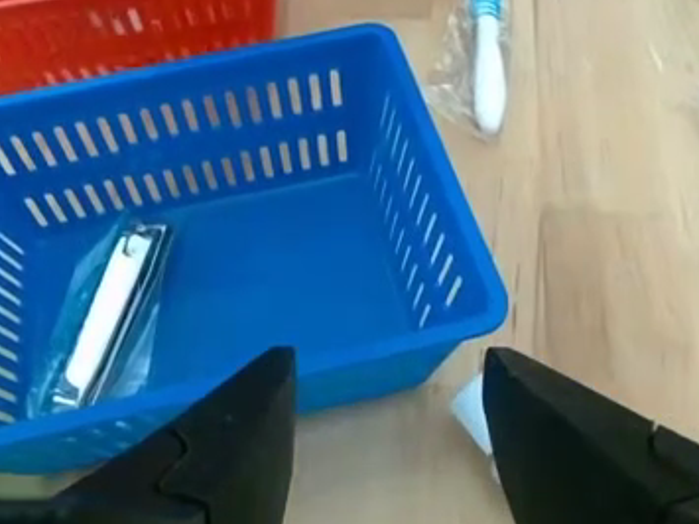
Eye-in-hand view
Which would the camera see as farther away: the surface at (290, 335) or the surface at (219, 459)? The surface at (290, 335) lies farther out.
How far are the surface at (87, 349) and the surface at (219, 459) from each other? It's about 5.8 inches.
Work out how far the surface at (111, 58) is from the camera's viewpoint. Depth: 9.2 inches.
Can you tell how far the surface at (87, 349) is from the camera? 7.8 inches or so.
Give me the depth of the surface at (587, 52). 10.8 inches or so.
